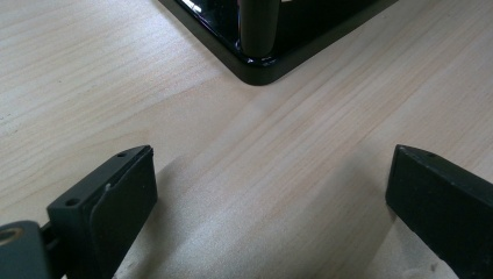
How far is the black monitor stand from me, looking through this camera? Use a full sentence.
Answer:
The distance between the lens and the black monitor stand is 10.7 cm.
